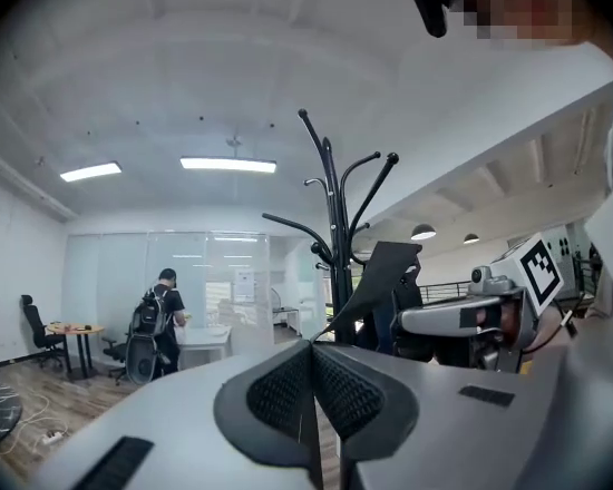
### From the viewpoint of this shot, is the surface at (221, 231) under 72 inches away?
no

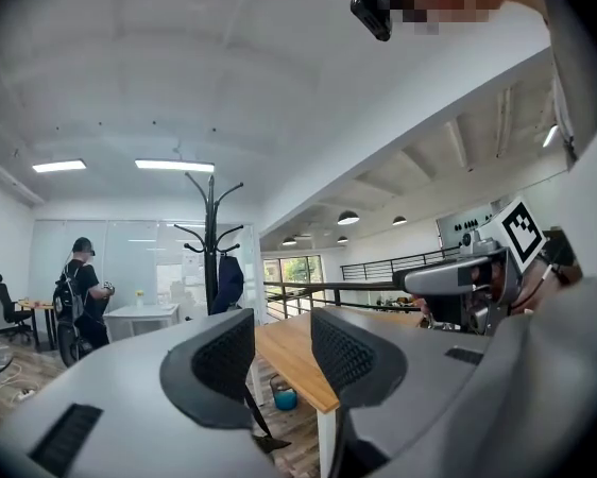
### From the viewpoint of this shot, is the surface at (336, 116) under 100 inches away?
yes

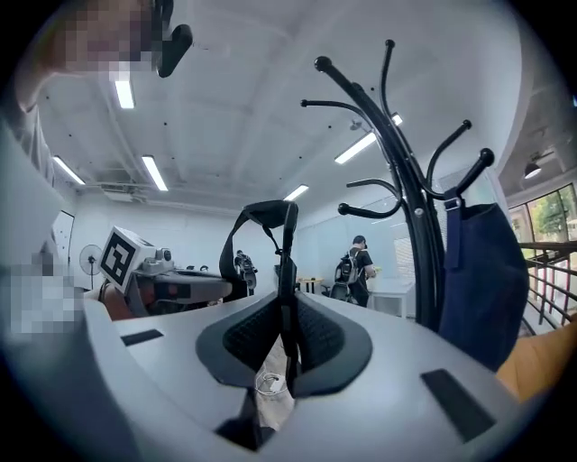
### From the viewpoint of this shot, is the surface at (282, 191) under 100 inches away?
no

